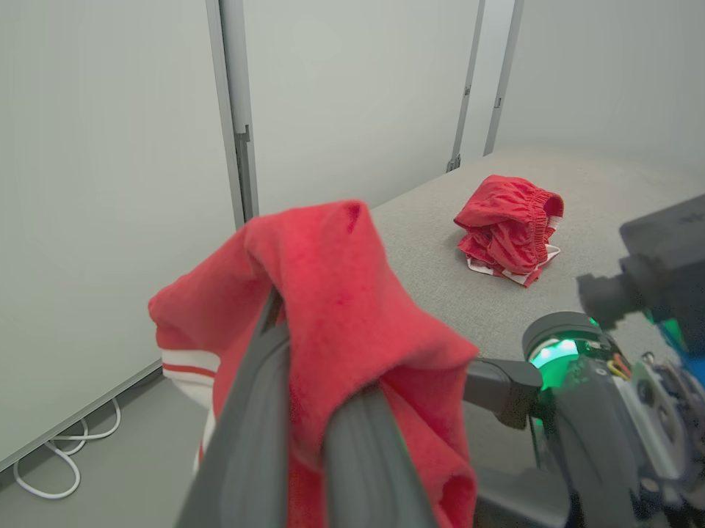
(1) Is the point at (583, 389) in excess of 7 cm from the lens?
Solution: yes
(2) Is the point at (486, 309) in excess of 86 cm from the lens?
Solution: no
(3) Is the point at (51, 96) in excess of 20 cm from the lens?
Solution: yes
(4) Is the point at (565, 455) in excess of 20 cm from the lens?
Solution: no
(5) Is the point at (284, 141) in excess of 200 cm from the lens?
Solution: no
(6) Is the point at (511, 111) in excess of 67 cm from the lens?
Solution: yes
